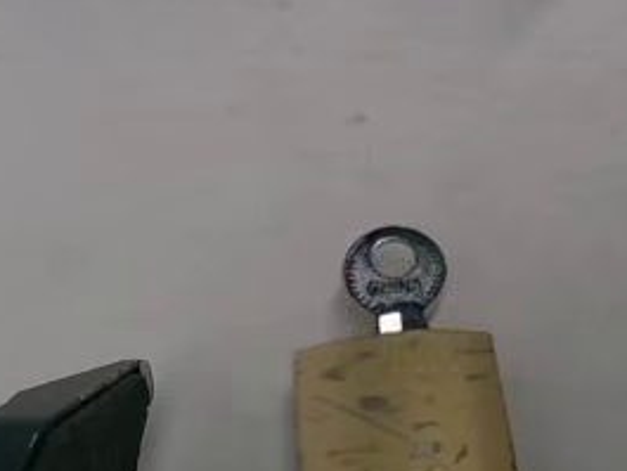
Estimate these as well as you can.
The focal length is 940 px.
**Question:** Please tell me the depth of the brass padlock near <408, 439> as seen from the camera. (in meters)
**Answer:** 0.092 meters

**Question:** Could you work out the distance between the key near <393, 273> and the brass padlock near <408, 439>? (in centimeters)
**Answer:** 2.5 centimeters

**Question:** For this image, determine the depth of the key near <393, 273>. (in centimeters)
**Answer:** 11.1 centimeters

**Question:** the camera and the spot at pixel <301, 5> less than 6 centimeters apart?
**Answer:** no

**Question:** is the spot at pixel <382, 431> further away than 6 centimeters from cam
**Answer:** yes

